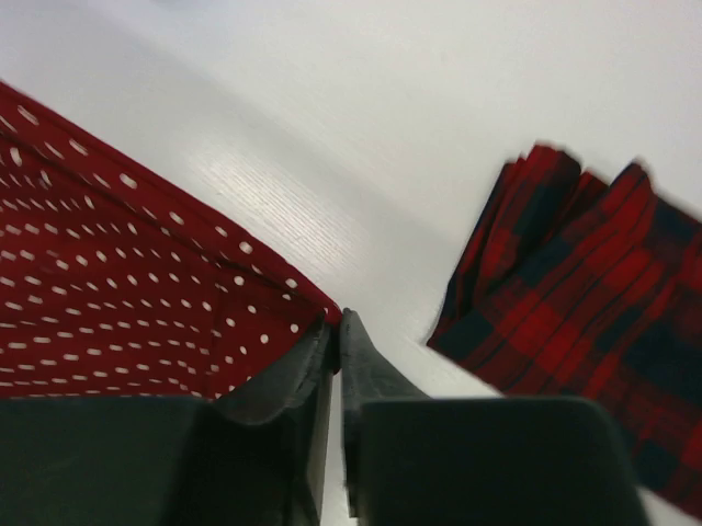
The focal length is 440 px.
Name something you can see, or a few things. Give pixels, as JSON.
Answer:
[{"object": "cloth", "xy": [133, 308]}]

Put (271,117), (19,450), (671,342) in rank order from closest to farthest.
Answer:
1. (19,450)
2. (671,342)
3. (271,117)

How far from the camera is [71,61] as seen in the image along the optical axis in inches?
16.73

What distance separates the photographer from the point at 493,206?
378 mm

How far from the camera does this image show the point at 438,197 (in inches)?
15.47

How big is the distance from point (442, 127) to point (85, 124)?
1.124ft

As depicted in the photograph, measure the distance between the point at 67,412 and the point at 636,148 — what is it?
1.558 feet

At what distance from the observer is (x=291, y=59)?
1.375 feet

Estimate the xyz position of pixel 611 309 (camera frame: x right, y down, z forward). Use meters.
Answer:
(0.206, 0.035, 0.342)

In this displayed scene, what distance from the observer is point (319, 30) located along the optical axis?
42.3 cm

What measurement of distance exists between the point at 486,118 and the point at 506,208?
98 millimetres

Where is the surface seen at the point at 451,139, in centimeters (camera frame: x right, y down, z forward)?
(9.1, -11.7, 40.1)

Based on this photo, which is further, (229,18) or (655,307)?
(229,18)

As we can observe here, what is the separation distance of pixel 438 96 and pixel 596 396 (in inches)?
11.56

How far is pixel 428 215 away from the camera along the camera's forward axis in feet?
1.28

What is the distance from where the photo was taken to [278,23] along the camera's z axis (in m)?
0.43

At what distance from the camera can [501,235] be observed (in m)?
0.36

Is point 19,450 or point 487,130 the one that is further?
point 487,130
